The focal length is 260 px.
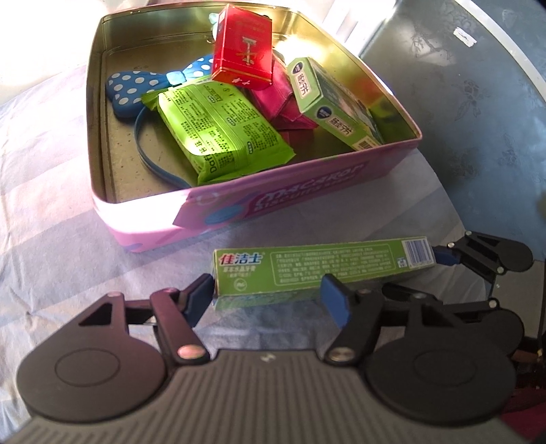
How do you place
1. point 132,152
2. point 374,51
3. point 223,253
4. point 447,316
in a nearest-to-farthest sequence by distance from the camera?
1. point 447,316
2. point 223,253
3. point 132,152
4. point 374,51

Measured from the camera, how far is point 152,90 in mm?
215

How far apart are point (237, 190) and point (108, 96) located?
7.88 inches

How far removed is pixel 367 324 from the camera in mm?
74

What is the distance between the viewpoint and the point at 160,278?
0.171 metres

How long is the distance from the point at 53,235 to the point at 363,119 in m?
0.308

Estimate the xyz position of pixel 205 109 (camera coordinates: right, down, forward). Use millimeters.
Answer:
(-52, -95, 200)

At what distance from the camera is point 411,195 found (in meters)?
0.290

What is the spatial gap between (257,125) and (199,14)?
0.241 metres

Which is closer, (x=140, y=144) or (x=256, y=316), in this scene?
(x=256, y=316)

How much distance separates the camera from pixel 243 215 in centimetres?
19.4

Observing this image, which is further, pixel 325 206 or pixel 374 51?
pixel 374 51

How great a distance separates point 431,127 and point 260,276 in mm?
432

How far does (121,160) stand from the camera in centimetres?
19.6

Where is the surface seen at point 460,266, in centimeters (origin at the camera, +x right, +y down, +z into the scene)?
(26.9, 6.4, 27.3)

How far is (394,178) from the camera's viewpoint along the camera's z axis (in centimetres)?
29.2

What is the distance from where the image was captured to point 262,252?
153mm

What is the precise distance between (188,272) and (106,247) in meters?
0.069

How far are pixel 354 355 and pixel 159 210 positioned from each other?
0.376ft

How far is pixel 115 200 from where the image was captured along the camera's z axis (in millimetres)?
181

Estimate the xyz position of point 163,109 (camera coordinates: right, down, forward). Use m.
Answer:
(-0.090, -0.097, 0.196)

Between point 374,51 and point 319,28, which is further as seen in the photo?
point 374,51

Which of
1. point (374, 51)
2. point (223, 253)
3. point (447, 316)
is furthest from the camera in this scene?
point (374, 51)
